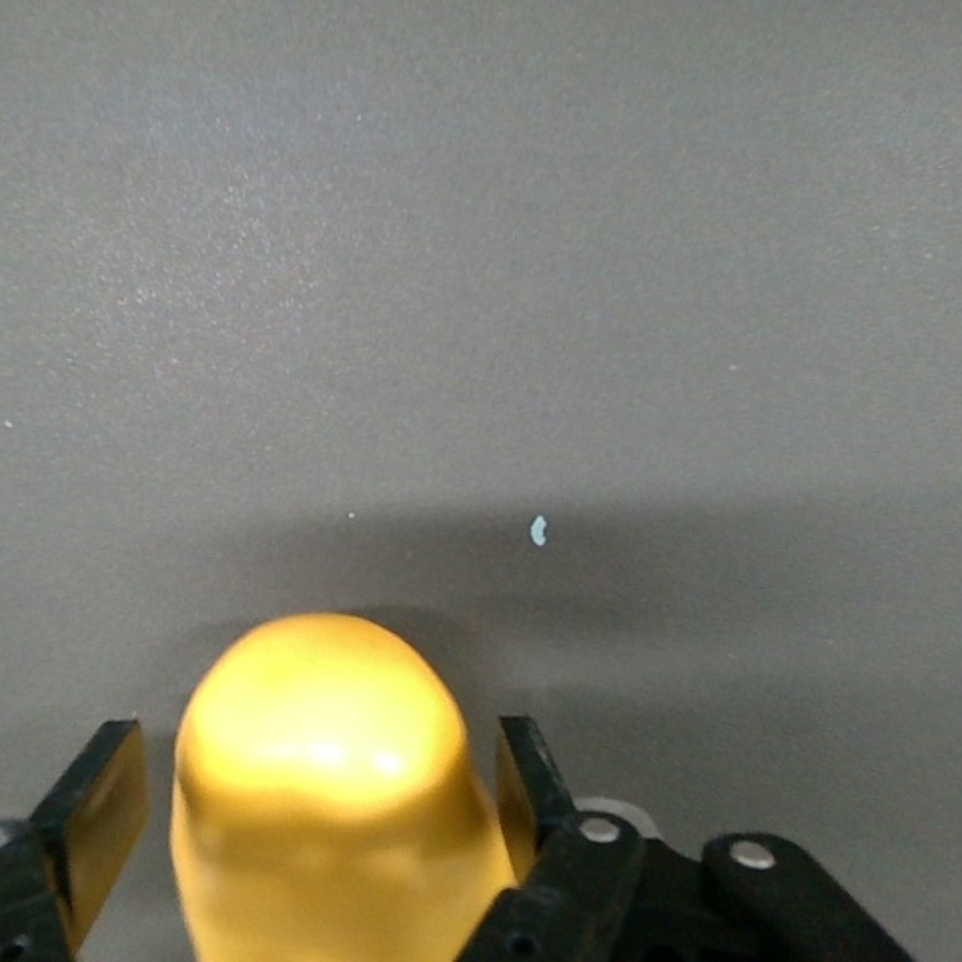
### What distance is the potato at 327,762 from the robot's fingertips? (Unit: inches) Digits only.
1.7

